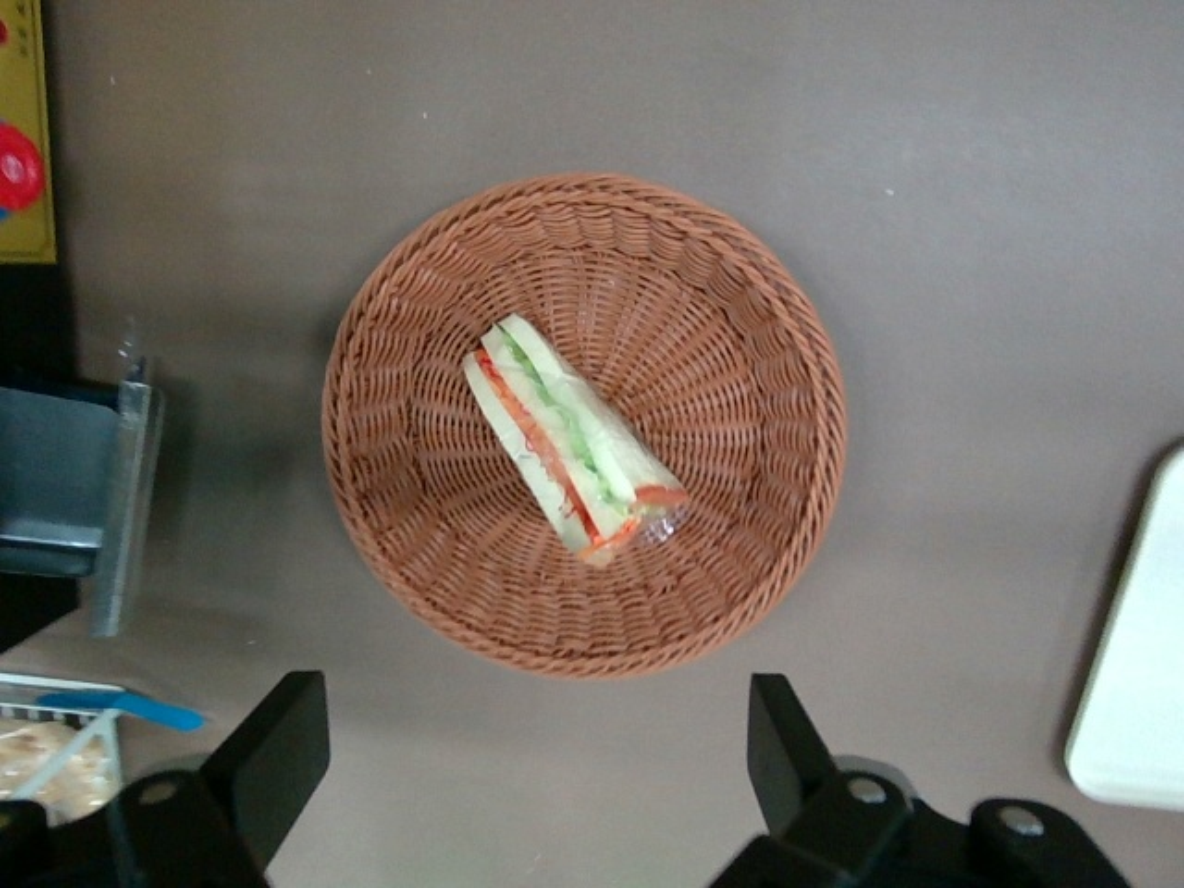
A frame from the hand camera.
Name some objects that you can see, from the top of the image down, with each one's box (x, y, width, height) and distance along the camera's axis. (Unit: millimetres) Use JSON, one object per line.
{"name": "brown wicker basket", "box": [324, 174, 521, 503], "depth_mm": 416}
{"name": "wrapped sandwich", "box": [464, 314, 222, 250], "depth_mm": 348}
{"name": "white plastic tray", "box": [1066, 450, 118, 358], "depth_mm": 492}
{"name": "blue plastic utensil", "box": [37, 692, 167, 39], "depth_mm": 536}

